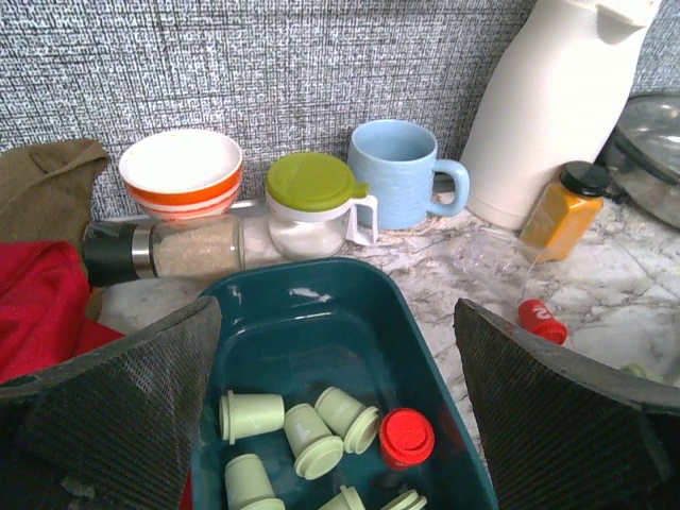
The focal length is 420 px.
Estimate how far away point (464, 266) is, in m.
0.43
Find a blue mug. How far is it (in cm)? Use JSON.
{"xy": [405, 190], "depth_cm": 42.2}
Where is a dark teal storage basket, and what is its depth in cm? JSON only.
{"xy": [310, 326], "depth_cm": 36.8}
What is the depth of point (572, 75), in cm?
36.3
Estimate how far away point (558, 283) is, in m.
0.44
